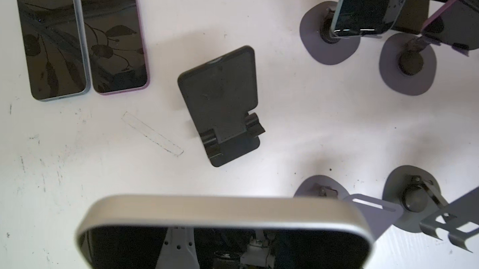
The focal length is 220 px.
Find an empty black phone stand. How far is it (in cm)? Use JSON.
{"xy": [219, 105], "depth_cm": 21.1}
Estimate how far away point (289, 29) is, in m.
0.312
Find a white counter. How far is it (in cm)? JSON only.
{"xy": [10, 194], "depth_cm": 27.9}
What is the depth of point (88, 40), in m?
0.291
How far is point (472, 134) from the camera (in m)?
0.315
